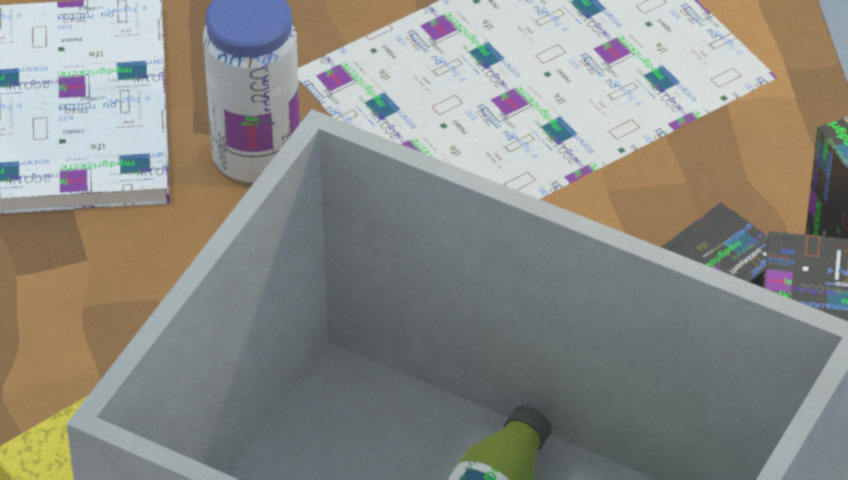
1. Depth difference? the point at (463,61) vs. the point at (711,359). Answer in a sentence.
The point at (463,61) sits 0.39m further back.
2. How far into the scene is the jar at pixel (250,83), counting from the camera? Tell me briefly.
Around 2.49m.
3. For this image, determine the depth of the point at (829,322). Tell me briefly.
Depth: 2.20m.
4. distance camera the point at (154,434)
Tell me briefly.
About 2.25m from the camera.
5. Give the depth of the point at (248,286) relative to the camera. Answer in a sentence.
It's roughly 2.30m from the lens.
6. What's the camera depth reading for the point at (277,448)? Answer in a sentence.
It's 2.41m away.
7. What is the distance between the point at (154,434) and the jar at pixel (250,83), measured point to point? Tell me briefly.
0.34m
